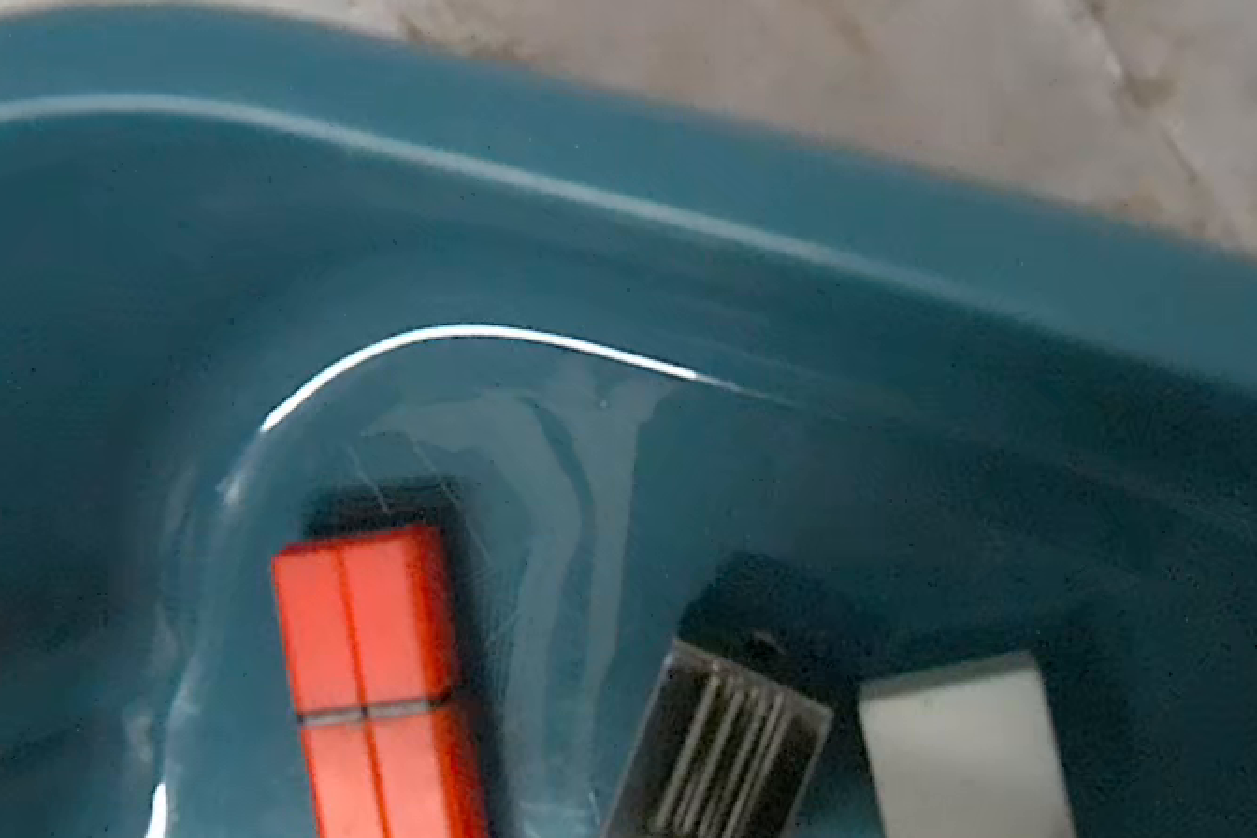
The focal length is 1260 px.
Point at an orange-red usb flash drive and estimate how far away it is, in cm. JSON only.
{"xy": [361, 590], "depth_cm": 12.8}
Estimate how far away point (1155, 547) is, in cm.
12.1
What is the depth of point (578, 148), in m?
0.064
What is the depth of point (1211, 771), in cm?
12.3
